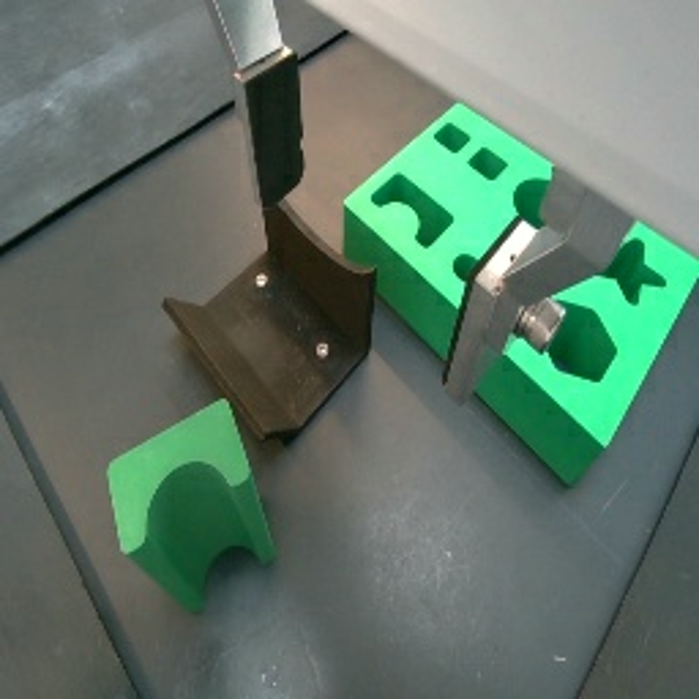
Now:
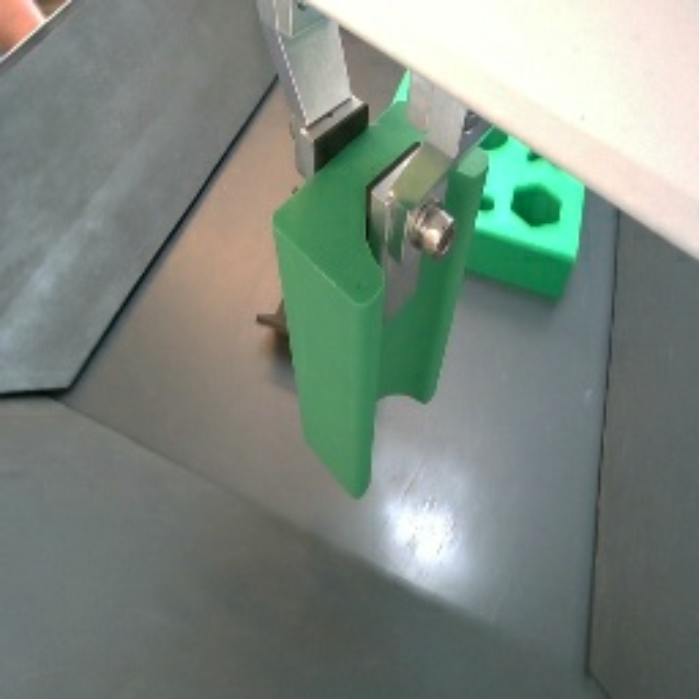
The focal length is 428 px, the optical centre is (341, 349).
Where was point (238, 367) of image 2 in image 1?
[138, 347]
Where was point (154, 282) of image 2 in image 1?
[105, 201]
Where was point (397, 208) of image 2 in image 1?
moved
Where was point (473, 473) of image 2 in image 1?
[346, 672]
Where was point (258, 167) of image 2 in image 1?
hidden
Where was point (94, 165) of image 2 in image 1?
[76, 39]
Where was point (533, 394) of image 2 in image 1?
[478, 607]
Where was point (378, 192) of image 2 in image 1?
moved
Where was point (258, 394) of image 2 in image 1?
[141, 393]
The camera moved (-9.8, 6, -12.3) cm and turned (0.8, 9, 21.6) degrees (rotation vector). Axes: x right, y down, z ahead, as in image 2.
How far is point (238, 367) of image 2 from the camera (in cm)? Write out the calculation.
Match in image 1: (138, 347)
Lens distortion: small
Corrected for the turn = (138, 347) rotated by (-0.8, -9, -21.6) degrees = (66, 448)
Shift in x = 66 - 238 = -172 px
Pixels from centre = 66 - 341 = -275 px
Depth = (focal length * move right - pixels from centre * move ahead) / shift = (428 * (-9.8) - (-275) * (-12.3)) / (-172) = (-4194.4 - 3382.5) / (-172) = -7576.9 / (-172) = 44.1 cm
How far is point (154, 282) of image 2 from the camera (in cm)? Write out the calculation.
Match in image 1: (105, 201)
Lens distortion: small, but non-square pixels can throw off triangulation
Depth by eye ≈ 49.9 cm
